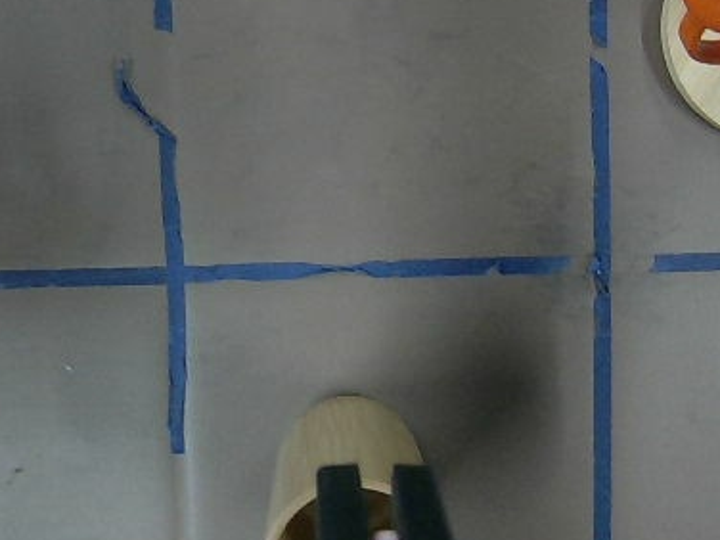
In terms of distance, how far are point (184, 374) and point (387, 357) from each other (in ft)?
0.37

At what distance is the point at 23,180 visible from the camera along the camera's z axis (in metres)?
0.48

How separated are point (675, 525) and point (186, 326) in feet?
0.97

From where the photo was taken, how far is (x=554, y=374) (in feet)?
1.65

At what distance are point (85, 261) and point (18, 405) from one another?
9.0cm

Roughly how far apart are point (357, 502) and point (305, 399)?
359 mm

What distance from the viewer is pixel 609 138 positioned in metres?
0.49

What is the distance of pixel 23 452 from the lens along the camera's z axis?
500 millimetres

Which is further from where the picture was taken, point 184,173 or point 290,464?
point 184,173

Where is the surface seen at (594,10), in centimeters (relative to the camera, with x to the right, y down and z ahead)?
(12.7, -14.0, 47.5)

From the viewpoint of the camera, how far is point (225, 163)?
1.575 feet

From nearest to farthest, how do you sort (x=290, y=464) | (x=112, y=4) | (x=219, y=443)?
(x=290, y=464), (x=112, y=4), (x=219, y=443)

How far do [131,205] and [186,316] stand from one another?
69 millimetres

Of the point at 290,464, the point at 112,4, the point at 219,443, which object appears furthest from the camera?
the point at 219,443

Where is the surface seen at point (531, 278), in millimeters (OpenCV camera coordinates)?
(94, 4, 496)

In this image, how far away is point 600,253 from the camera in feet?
1.62

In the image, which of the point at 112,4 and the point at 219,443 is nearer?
the point at 112,4

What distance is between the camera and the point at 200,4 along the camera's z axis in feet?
1.53

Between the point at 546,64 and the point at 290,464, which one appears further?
the point at 546,64

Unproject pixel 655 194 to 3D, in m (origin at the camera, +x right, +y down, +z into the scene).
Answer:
(0.162, -0.042, 0.491)

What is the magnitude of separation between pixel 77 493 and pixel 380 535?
38.6cm

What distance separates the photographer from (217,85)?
1.553 feet

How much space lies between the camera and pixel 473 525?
0.52 meters
